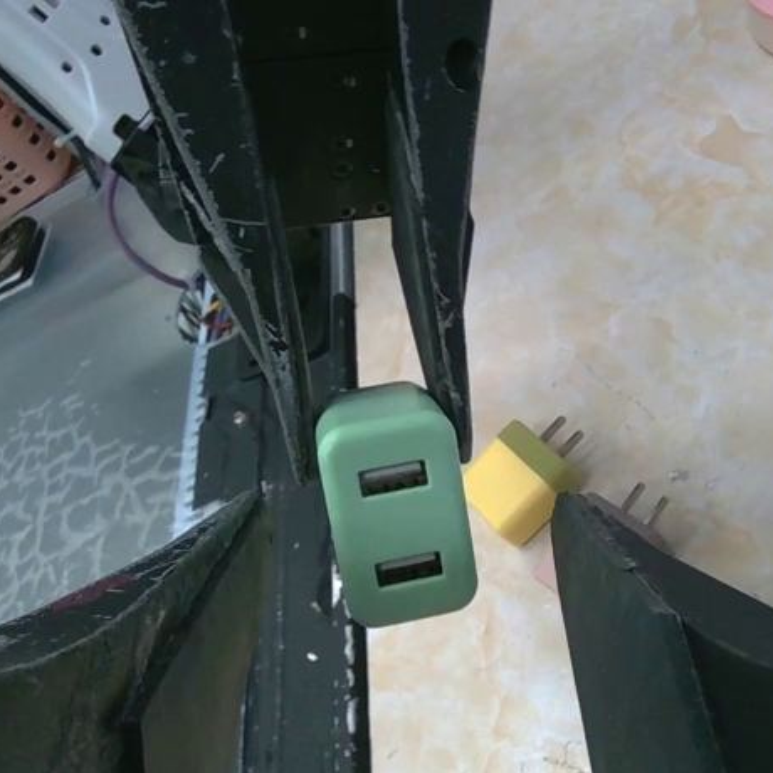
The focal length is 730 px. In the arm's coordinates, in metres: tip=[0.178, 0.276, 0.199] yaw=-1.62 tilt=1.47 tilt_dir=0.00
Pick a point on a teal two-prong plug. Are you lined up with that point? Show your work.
Teal two-prong plug: pixel (390, 474)
Where the gripper would land if it went straight down: (414, 508)
Offset right in the picture ≈ 0.004 m
Offset up in the picture ≈ -0.002 m
Picture right, in the arm's axes = (cos(yaw), sin(yaw)) = (cos(-1.62), sin(-1.62)) = (-0.049, -0.999)
Picture up, in the arm's axes = (-sin(yaw), cos(yaw)) = (0.999, -0.049)
Move = offset right · picture right + offset up · picture up = 0.004 · (-0.049, -0.999) + (-0.002) · (0.999, -0.049) = (-0.002, -0.004) m
New position = tip + move = (0.178, 0.276) + (-0.002, -0.004) = (0.176, 0.272) m
Distance to move = √((-0.002)² + (-0.004)²) = 0.004 m
Lined up (within 0.02 m)? 0.004 < 0.02, so yes
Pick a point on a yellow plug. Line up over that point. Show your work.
Yellow plug: pixel (520, 471)
Where the gripper would land if it went straight down: (414, 508)
Offset right in the picture ≈ -0.028 m, after correcting for the viewing angle (in raw pixels, the point is right of the landing spot)
Offset up in the picture ≈ 0.094 m
Picture right, in the arm's axes = (cos(yaw), sin(yaw)) = (cos(-1.62), sin(-1.62)) = (-0.049, -0.999)
Picture up, in the arm's axes = (-sin(yaw), cos(yaw)) = (0.999, -0.049)
Move = offset right · picture right + offset up · picture up = -0.028 · (-0.049, -0.999) + 0.094 · (0.999, -0.049) = (0.095, 0.023) m
New position = tip + move = (0.178, 0.276) + (0.095, 0.023) = (0.273, 0.299) m
Distance to move = √(0.095² + 0.023²) = 0.098 m
Lined up before the move (within 0.02 m)? 0.098 ≥ 0.02, so no
